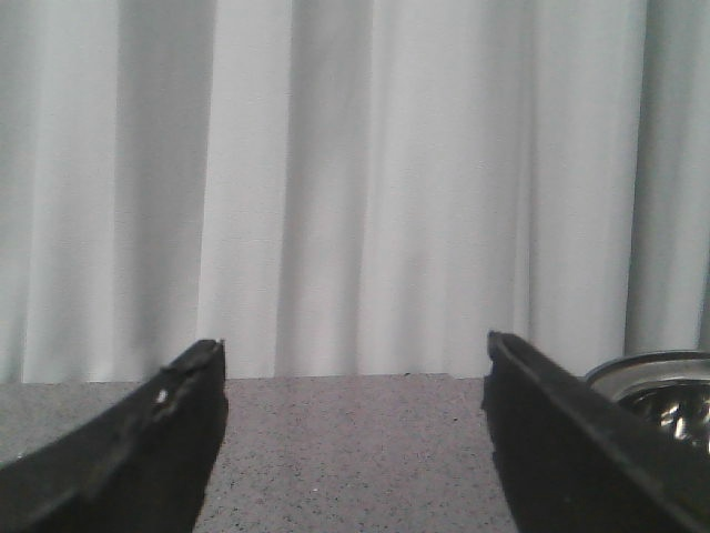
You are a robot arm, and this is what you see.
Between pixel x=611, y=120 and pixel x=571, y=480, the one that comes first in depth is pixel x=571, y=480.
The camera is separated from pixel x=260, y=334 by 625 mm.
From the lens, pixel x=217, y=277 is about 606 mm away.
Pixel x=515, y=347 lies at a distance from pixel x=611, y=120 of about 577 mm.
